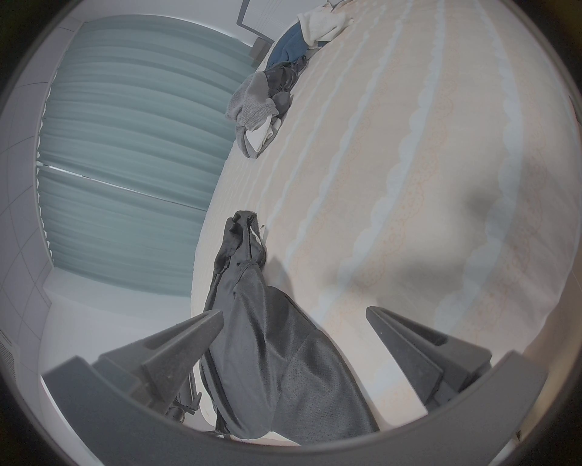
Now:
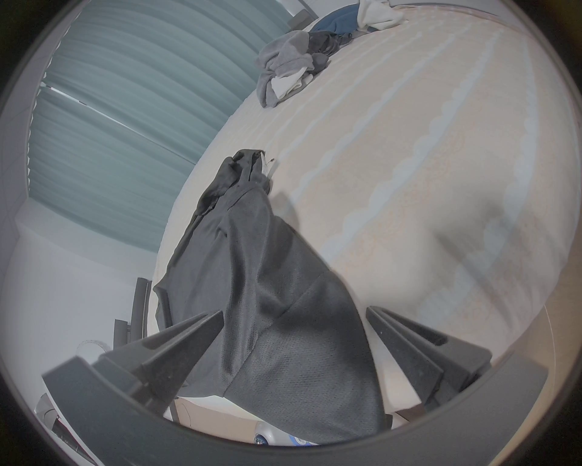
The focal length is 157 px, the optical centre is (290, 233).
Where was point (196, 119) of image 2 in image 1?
[195, 169]
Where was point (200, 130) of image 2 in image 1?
[201, 179]
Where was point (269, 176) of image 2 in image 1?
[263, 243]
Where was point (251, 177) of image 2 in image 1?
[250, 242]
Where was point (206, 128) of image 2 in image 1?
[206, 175]
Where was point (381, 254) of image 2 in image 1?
[349, 325]
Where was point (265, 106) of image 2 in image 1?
[248, 156]
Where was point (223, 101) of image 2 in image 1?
[215, 146]
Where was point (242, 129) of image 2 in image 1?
[236, 181]
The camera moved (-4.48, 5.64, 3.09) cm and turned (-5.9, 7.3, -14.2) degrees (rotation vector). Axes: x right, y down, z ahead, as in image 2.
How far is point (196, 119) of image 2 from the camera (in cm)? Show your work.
In image 1: (195, 169)
Lens distortion: too large to triangulate
Estimated depth: about 112.0 cm
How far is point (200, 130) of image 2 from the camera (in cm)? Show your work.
In image 1: (201, 179)
Lens distortion: too large to triangulate
Estimated depth: about 120.6 cm
